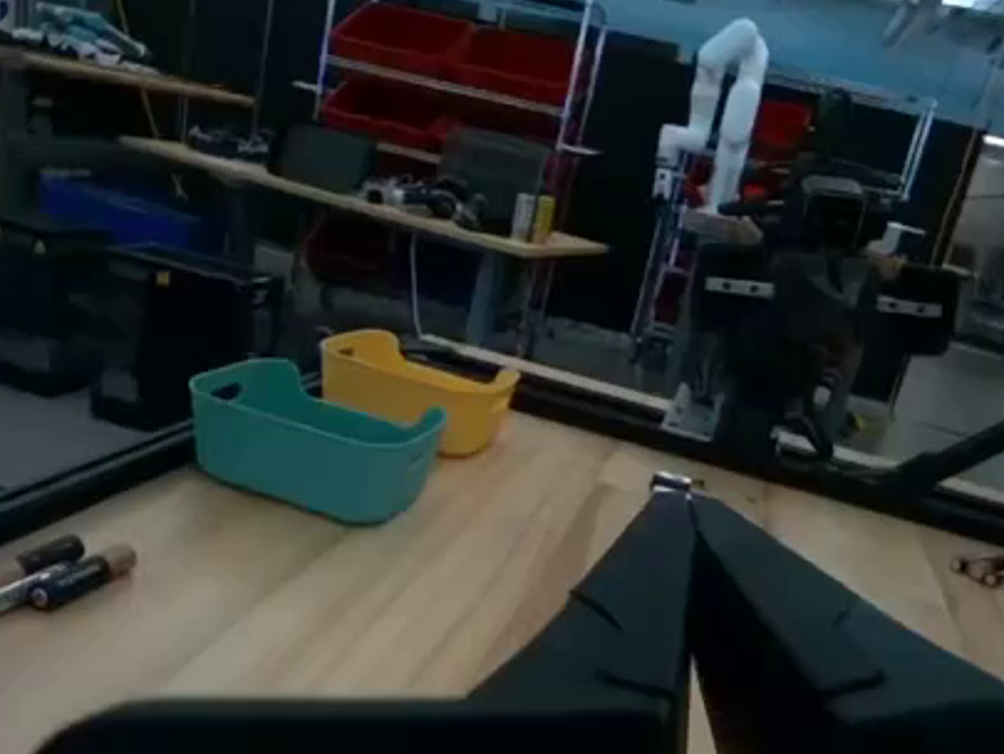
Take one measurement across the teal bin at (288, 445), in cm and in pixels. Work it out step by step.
Actual size: about 15.0 cm
Edge pixels: (195, 403), (427, 476)
Apparent size = sqrt((427 - 195)^2 + (476 - 403)^2) = 243 px
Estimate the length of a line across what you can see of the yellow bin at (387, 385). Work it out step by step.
Actual size: about 14.9 cm
Edge pixels: (323, 364), (503, 420)
Apparent size = sqrt((503 - 323)^2 + (420 - 364)^2) = 189 px
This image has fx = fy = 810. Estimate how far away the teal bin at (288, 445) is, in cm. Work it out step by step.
Distance from the camera = focal length * actual size / apparent size = 810 * 15.0 / 243 = 50.0 cm
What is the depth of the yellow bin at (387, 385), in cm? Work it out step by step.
Distance from the camera = focal length * actual size / apparent size = 810 * 14.9 / 189 = 63.9 cm
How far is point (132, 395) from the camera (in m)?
2.443
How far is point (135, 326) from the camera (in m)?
2.392
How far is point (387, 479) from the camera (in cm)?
50.1
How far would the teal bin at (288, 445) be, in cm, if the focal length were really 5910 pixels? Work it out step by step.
Distance from the camera = focal length * actual size / apparent size = 5910 * 15.0 / 243 = 364.8 cm
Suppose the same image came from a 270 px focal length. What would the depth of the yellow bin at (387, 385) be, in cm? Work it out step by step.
Distance from the camera = focal length * actual size / apparent size = 270 * 14.9 / 189 = 21.3 cm
